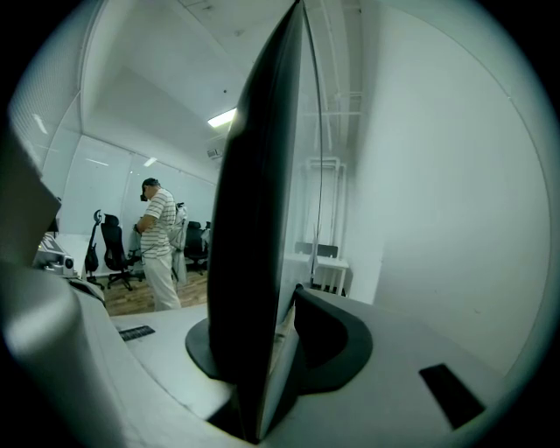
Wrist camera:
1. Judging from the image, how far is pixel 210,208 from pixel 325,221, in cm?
Approximately 304.7cm.
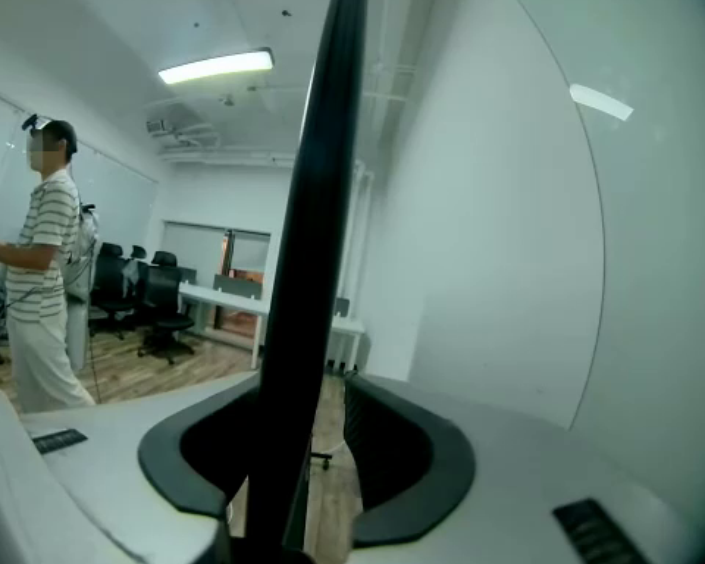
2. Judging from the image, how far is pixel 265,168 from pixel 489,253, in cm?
Approximately 317.6cm.
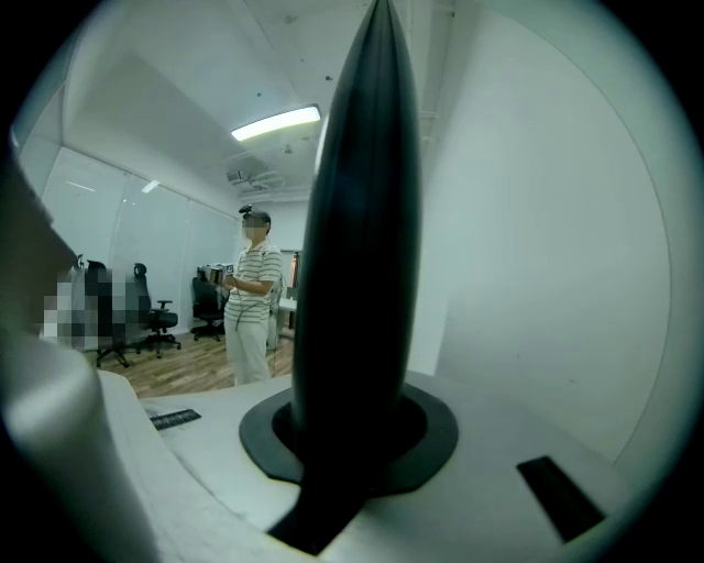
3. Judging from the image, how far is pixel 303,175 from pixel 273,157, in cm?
Approximately 70.1cm.
